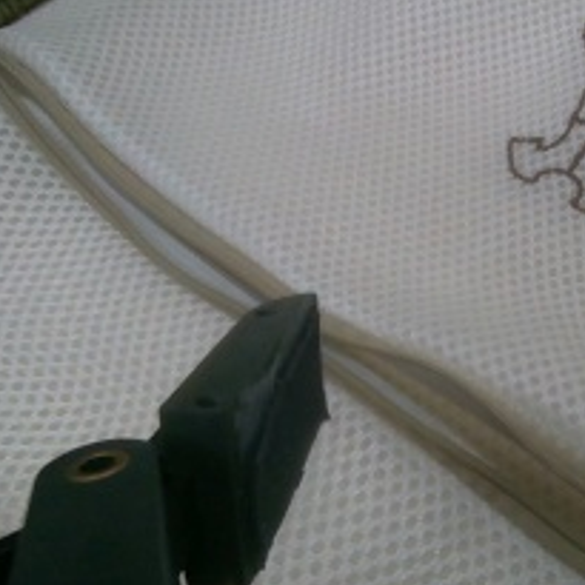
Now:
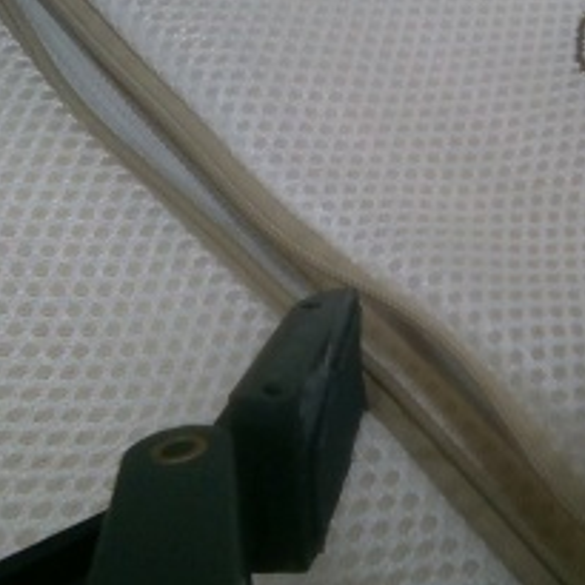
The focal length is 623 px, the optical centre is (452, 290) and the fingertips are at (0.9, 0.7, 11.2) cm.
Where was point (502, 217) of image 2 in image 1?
[476, 289]
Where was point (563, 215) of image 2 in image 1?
[520, 280]
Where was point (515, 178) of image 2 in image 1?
[480, 261]
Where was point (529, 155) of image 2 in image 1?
[488, 243]
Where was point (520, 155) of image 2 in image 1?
[481, 244]
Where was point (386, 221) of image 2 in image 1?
[382, 298]
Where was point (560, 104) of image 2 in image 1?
[504, 203]
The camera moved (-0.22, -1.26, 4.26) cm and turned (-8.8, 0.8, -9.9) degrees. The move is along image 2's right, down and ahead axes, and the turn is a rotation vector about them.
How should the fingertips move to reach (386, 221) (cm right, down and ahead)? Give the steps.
Match in image 1: (382, 298)
Lens distortion: small
With the camera's turn undone = (382, 298) rotated by (8.8, -0.8, 9.9) degrees = (380, 189)
Parallax in y = 189 − 221 = -32 px
Pixels from centre = 189 − 290 = -101 px
Depth = (focal length × move down − pixels from centre × move ahead) ÷ parallax = (623 × (-1.26) − (-101) × 4.26) ÷ (-32) = (-784.98 − (-430.26)) ÷ (-32) = -354.72 ÷ (-32) = 11.1 cm
Right of the camera = (x − centre x) × depth ÷ focal length = (386 − 452) × 11.1 ÷ 623 = -1.2 cm
Down from the camera = (y − centre y) × depth ÷ focal length = (221 − 290) × 11.1 ÷ 623 = -1.2 cm
Offset = (right, down, depth) − fingertips = (-1.2, -1.2, 11.1) − (0.9, 0.7, 11.2) = (-2.1, -1.9, -0.1) cm
Would closing now pinch that exact spot? no
